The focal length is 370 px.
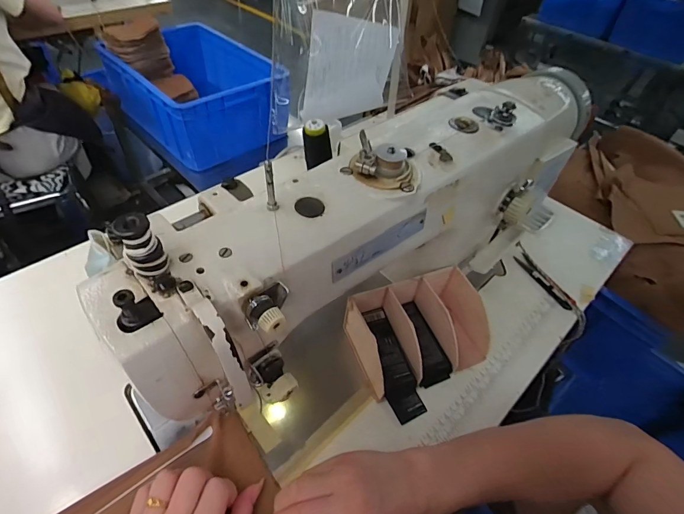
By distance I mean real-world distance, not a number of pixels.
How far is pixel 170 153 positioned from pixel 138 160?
647 mm

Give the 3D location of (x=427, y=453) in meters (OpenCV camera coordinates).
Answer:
(0.078, 0.179, 0.335)

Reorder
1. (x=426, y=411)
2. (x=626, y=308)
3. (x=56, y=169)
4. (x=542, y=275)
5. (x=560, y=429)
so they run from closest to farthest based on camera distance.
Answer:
(x=560, y=429) < (x=426, y=411) < (x=542, y=275) < (x=626, y=308) < (x=56, y=169)

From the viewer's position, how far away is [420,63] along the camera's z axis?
987mm

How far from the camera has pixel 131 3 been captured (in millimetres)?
1418

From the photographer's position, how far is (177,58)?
139.4 cm

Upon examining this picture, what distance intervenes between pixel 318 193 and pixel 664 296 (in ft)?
2.12

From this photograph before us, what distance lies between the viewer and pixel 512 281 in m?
0.54

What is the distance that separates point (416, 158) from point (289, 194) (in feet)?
0.39

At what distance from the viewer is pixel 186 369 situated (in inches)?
8.49

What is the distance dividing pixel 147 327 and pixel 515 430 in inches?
13.36

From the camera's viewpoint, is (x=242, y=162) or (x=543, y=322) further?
(x=242, y=162)

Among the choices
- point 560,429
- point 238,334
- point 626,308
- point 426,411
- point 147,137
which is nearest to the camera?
point 238,334

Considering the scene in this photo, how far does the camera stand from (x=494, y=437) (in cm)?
34.9

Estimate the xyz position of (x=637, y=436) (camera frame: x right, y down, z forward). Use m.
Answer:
(0.274, 0.166, 0.340)

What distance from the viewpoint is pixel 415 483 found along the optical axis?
1.031 feet

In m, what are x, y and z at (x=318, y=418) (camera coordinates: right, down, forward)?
(-0.030, 0.206, 0.467)

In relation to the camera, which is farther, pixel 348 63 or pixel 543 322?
pixel 348 63

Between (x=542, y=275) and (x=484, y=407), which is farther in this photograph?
(x=542, y=275)

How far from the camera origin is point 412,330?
0.39 metres

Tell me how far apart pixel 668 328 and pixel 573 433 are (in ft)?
1.27

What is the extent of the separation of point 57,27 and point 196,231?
4.445 ft

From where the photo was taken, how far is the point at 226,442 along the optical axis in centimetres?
35.7
